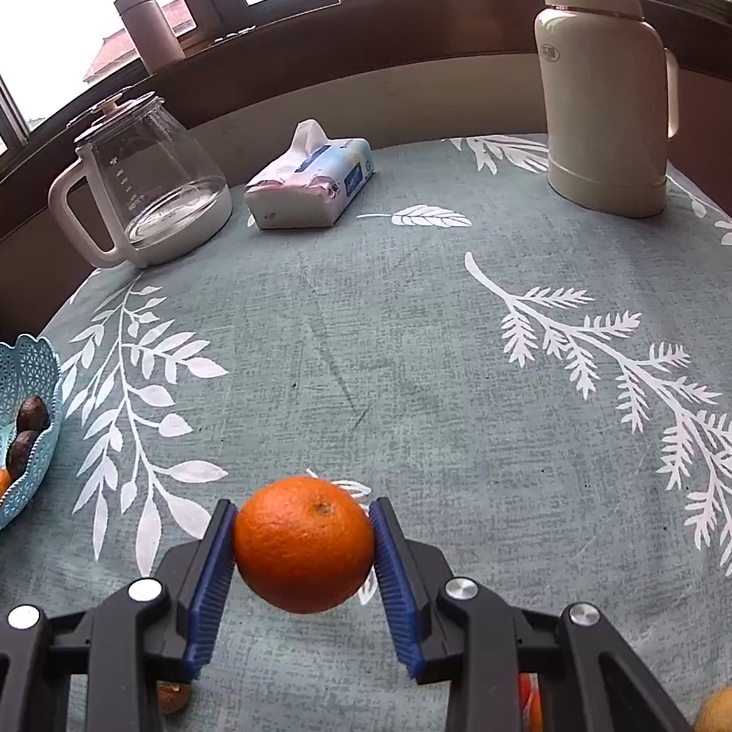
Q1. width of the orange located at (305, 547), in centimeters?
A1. ~3.6 centimeters.

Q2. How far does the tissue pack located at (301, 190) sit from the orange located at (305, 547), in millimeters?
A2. ~342 millimeters.

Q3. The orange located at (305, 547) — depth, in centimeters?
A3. ~9.8 centimeters.

